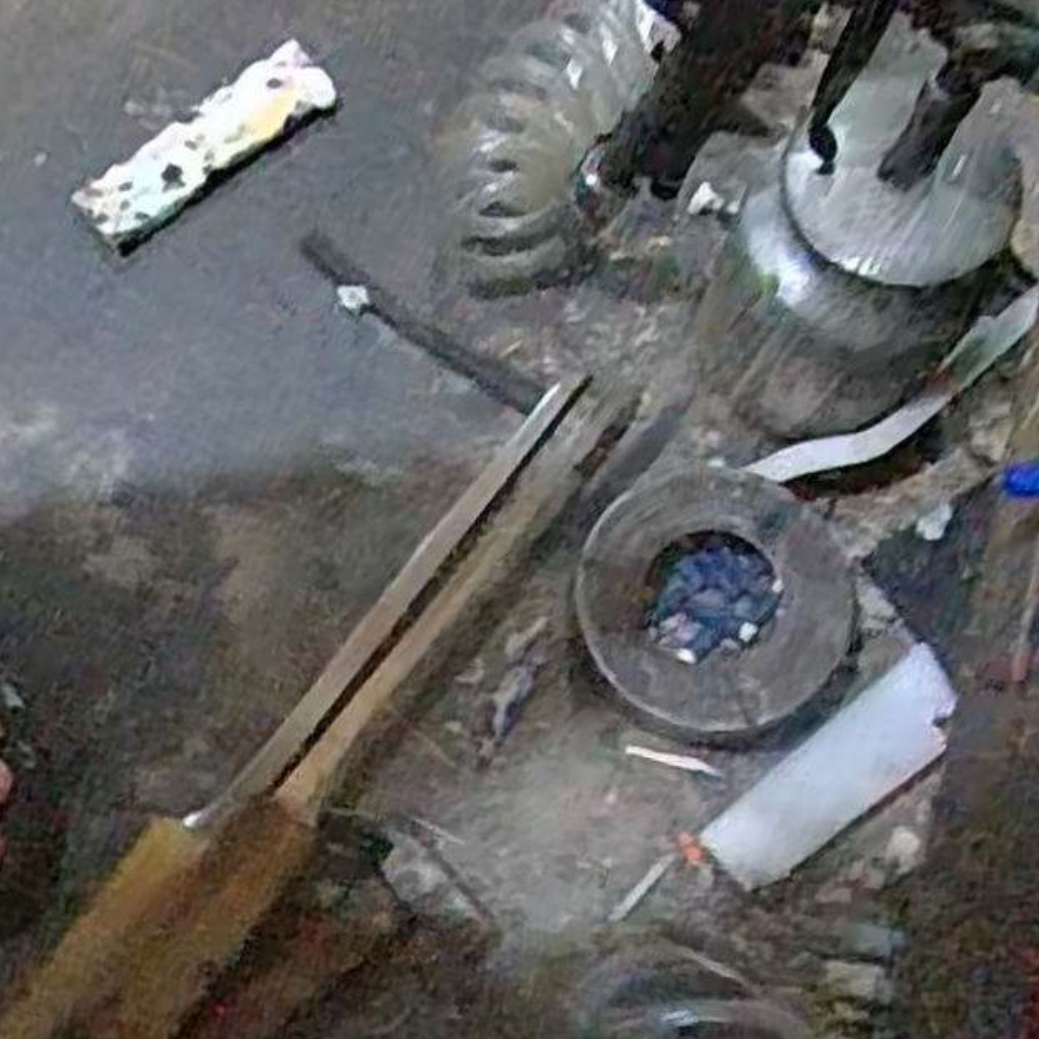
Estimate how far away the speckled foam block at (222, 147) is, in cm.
59.3
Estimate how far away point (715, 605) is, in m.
0.513
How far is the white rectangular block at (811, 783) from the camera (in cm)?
51.6
